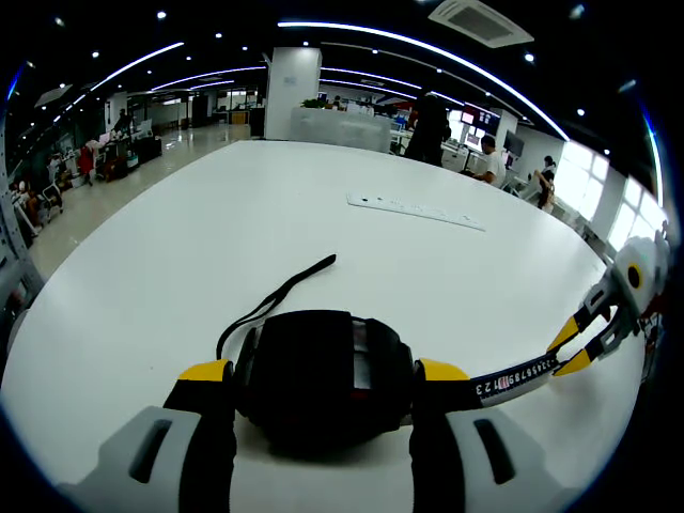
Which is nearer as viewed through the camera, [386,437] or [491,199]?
[386,437]

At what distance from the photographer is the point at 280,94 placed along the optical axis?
3822 millimetres

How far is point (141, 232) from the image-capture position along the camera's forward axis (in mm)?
250

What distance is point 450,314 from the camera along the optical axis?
0.697 ft

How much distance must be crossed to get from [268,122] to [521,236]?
201.61 inches

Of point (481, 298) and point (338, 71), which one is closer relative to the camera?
point (481, 298)

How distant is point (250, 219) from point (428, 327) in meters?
0.267

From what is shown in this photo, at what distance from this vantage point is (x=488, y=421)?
0.049 meters

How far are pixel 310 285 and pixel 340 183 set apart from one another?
32.1 cm

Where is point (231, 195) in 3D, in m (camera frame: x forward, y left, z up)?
(0.367, 0.186, 0.122)

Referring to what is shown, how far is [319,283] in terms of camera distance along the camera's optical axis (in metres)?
0.226

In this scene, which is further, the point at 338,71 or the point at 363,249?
the point at 338,71

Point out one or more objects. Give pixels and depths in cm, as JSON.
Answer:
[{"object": "black rounded tape measure case", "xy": [322, 354], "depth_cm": 7.7}]

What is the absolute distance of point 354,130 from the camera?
91.7cm

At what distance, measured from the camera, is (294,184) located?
433 millimetres

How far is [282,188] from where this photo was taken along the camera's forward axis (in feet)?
1.344

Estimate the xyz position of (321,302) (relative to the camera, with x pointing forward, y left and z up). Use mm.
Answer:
(207, 12, -38)

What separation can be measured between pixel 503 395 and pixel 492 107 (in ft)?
23.794
